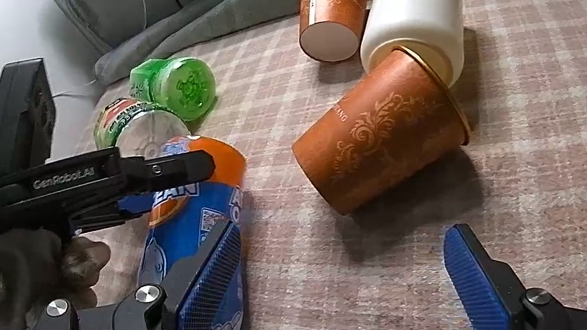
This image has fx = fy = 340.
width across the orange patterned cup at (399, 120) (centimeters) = 5.5
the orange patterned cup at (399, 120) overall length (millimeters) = 83
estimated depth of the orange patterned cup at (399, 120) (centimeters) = 16.4
